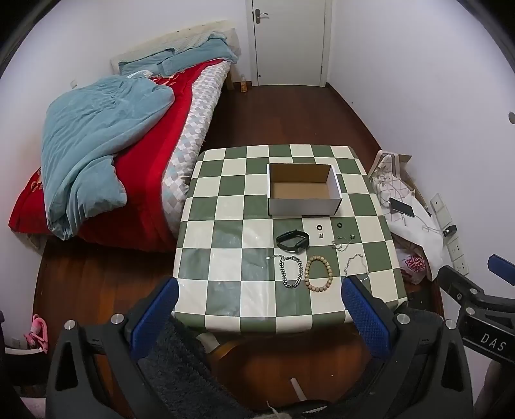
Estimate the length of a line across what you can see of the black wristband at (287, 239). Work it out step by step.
Real size ~ 7.6 cm
Opposite edges: (276, 238), (309, 243)
Size in the image = sqrt((309 - 276)**2 + (243 - 238)**2) = 33 px
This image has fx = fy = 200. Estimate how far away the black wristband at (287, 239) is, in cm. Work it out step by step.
Depth = focal length * real size / size in the image = 200 * 7.6 / 33 = 46.1 cm
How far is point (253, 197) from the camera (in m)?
0.534
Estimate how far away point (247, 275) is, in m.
0.420
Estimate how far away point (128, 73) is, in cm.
142.7
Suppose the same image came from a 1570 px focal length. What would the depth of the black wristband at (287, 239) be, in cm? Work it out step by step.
Depth = focal length * real size / size in the image = 1570 * 7.6 / 33 = 361.6 cm
